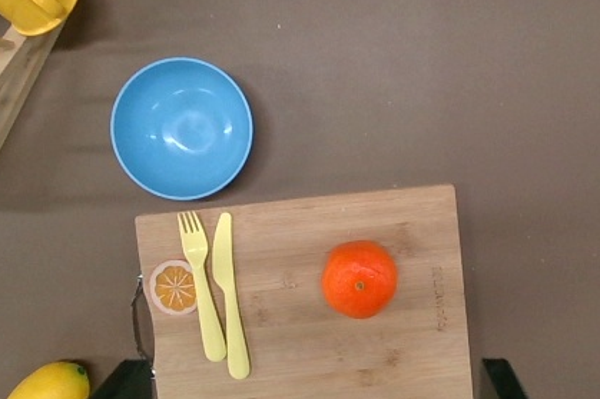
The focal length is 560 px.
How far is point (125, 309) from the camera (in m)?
0.588
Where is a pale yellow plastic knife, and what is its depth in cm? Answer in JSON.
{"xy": [222, 249], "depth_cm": 57.0}
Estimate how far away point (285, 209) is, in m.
0.571
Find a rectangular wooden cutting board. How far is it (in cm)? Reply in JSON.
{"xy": [327, 366], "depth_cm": 58.0}
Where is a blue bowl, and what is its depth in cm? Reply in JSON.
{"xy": [181, 127], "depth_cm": 56.6}
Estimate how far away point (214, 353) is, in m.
0.573
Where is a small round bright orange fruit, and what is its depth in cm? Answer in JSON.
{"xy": [358, 276], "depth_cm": 51.4}
